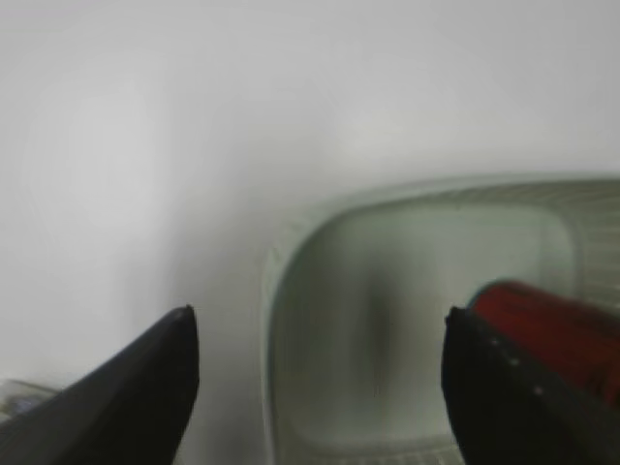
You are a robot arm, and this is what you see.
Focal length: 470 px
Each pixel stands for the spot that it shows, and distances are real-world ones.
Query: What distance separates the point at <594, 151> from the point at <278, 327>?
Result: 207 mm
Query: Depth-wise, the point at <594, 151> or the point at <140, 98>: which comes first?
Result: the point at <140, 98>
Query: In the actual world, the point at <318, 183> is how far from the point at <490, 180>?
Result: 98 mm
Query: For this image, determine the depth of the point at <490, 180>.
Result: 263 mm
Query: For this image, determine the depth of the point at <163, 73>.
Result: 219 mm
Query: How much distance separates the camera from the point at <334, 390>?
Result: 252 mm
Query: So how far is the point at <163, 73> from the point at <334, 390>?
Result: 180 mm
